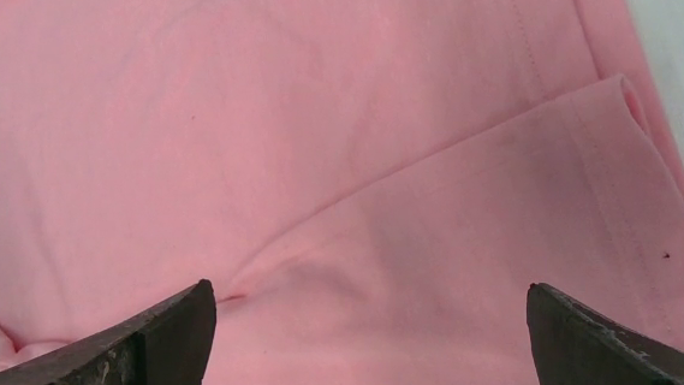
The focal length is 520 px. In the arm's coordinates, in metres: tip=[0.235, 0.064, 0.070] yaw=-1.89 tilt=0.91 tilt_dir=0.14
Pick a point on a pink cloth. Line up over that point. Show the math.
Pink cloth: pixel (379, 230)
Spot straight below the gripper: (444, 265)
Error right in the image ≈ -0.028 m
Error up in the image ≈ 0.012 m
Image right, in the arm's axes = (cos(yaw), sin(yaw)) = (cos(-1.89), sin(-1.89)) = (-0.314, -0.949)
Image up, in the arm's axes = (-sin(yaw), cos(yaw)) = (0.949, -0.314)
Move = error right · image right + error up · image up = -0.028 · (-0.314, -0.949) + 0.012 · (0.949, -0.314) = (0.020, 0.023) m
Goal = tip + move = (0.235, 0.064) + (0.020, 0.023) = (0.255, 0.087) m
Length of the move = √(0.020² + 0.023²) = 0.030 m
Lined up before the move (within 0.02 m)? 0.030 ≥ 0.02, so no
